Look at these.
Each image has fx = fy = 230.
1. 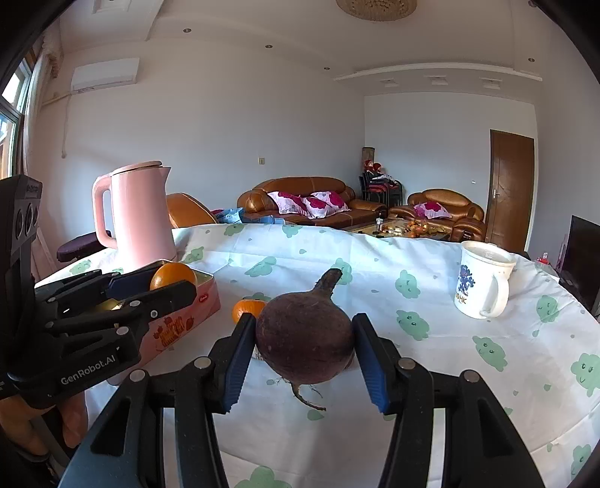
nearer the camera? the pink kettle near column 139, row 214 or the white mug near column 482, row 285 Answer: the white mug
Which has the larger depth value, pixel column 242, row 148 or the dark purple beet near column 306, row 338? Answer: pixel column 242, row 148
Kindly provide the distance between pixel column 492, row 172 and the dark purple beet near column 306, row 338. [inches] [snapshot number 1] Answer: 173.3 inches
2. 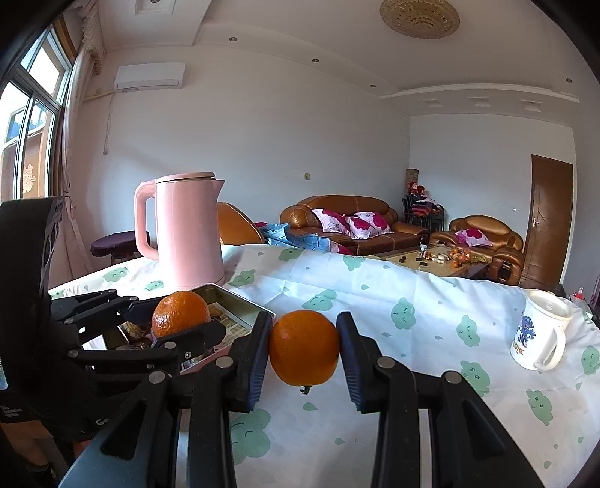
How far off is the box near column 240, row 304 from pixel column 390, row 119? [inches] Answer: 179.2 inches
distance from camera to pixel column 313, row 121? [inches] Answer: 109.3 inches
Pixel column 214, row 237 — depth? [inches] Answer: 16.8 inches
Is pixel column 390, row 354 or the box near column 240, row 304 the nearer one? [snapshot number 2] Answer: pixel column 390, row 354
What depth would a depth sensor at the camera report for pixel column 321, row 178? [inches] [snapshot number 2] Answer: 121.6 inches
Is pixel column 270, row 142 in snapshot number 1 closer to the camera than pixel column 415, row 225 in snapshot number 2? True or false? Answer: true
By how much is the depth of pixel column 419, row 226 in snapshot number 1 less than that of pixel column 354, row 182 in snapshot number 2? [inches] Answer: 58.5 inches
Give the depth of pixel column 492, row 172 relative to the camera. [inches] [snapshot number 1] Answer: 106.3 inches
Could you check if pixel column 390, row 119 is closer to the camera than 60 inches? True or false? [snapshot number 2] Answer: false
